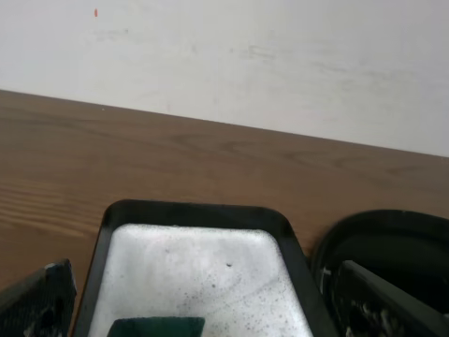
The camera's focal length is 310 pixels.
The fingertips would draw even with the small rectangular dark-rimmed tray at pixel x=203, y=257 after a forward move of 0.156m.
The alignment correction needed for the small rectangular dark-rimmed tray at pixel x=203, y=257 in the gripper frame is 0.002m left and 0.135m down.
